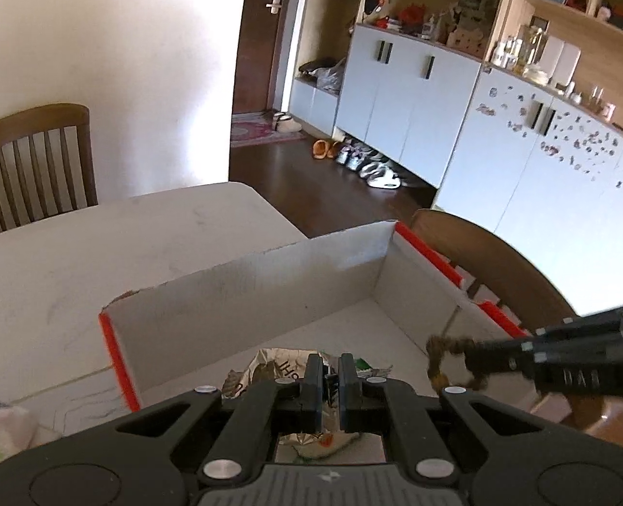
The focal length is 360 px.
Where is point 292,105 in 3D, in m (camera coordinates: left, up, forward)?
(0.176, 1.267, 2.938)

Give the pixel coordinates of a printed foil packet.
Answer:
(270, 370)

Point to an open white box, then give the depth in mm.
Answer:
(256, 288), 298 mm

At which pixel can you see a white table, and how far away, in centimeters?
[67, 263], 38.3 centimeters

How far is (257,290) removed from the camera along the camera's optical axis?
0.990 ft

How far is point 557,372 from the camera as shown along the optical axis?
13.6 centimetres

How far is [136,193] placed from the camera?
120.4 centimetres

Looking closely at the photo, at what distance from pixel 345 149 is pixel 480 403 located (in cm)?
252.3

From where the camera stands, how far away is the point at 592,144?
120.0 centimetres

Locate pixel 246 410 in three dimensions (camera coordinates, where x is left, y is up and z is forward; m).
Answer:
(0.017, -0.040, 0.085)

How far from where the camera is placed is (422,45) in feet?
5.851

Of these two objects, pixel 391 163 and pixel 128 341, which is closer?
pixel 128 341

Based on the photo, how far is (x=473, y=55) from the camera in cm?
165.1

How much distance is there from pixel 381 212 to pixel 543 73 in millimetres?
1225

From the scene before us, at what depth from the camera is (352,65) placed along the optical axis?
7.408 ft

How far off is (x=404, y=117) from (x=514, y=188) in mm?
811

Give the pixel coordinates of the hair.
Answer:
[445,360]

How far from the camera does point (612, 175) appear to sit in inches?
45.69

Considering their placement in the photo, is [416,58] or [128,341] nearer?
[128,341]

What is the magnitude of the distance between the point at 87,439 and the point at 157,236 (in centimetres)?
42.5
